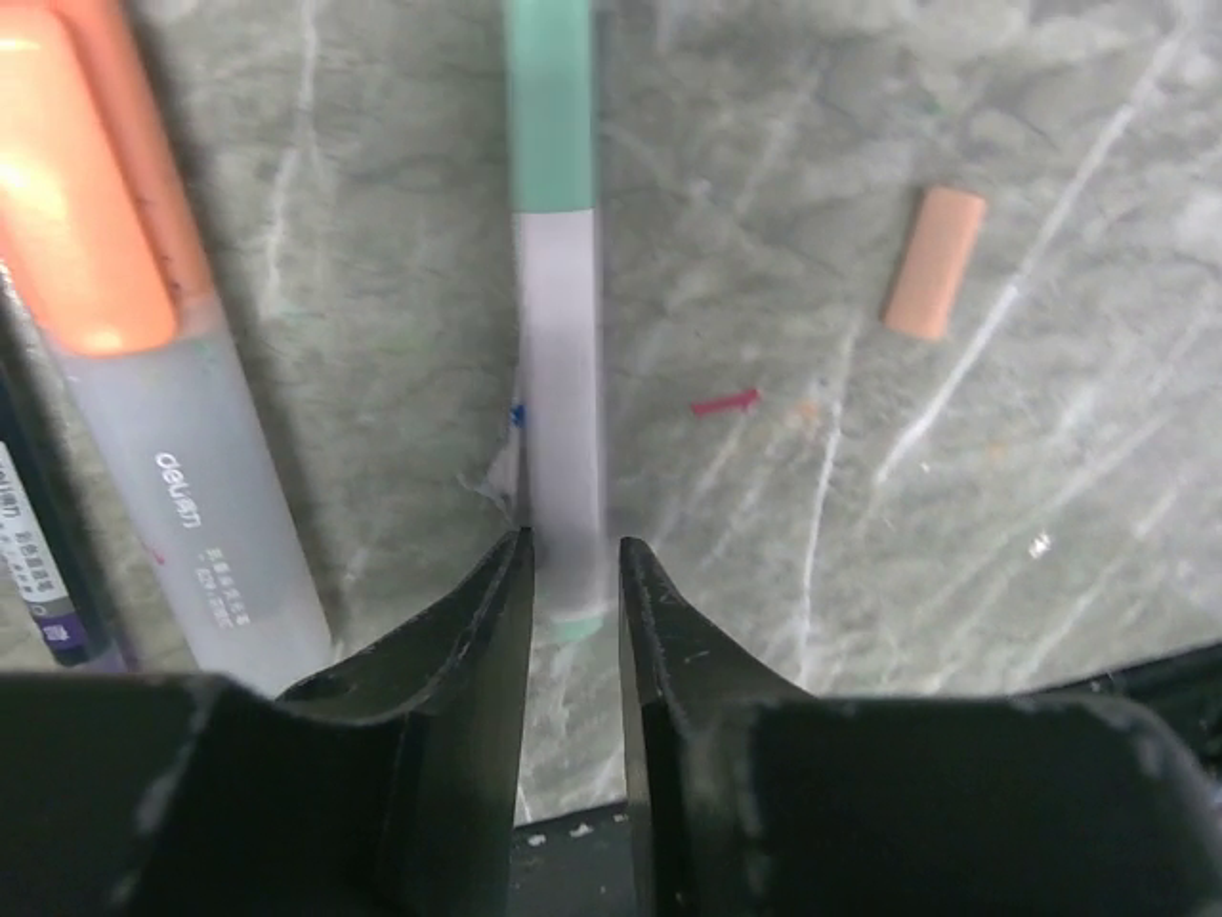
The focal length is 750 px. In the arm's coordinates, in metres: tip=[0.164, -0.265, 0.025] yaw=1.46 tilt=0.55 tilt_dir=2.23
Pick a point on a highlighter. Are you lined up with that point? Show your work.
Highlighter: at (104, 258)
Going straight down, the gripper lands at: (569, 537)
Offset right in the image ~ -0.066 m
Offset up in the image ~ 0.065 m
Image right, in the arm's axes = (cos(yaw), sin(yaw)) = (cos(1.46), sin(1.46)) = (0.111, 0.994)
Image up, in the arm's axes = (-sin(yaw), cos(yaw)) = (-0.994, 0.111)
Move = offset right * image right + offset up * image up = -0.066 * (0.111, 0.994) + 0.065 * (-0.994, 0.111) = (-0.072, -0.058) m
New position = tip + move = (0.164, -0.265) + (-0.072, -0.058) = (0.092, -0.323) m
Distance to move = sqrt((-0.072)**2 + (-0.058)**2) = 0.092 m
Lined up (within 0.02 m)? 0.092 >= 0.02, so no
